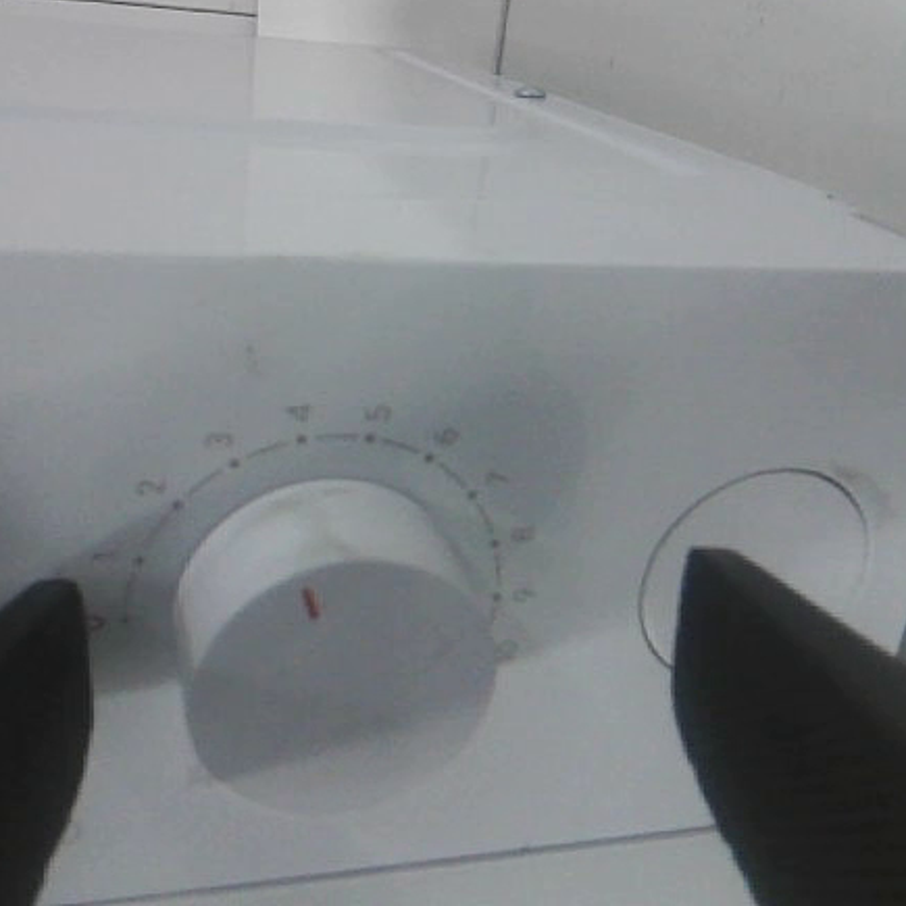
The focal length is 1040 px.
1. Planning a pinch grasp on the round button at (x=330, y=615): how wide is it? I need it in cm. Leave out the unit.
3.5
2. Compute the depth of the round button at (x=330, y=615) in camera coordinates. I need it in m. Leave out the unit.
0.115
